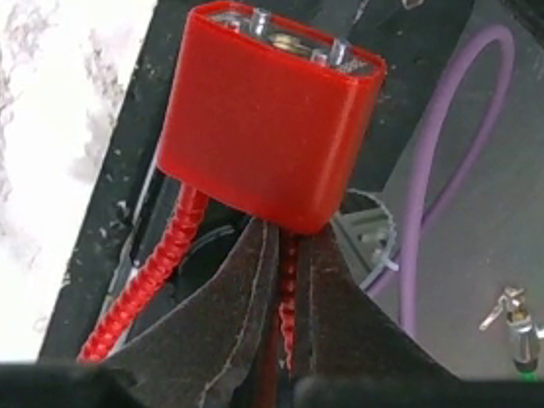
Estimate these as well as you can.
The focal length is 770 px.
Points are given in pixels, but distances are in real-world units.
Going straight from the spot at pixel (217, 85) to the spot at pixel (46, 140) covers 224 mm.
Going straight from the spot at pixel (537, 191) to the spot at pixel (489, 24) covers 140 mm.
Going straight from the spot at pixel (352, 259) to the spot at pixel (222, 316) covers 357 mm.
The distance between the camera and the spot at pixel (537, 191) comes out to 476 mm.
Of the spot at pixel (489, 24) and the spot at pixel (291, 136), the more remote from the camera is the spot at pixel (489, 24).
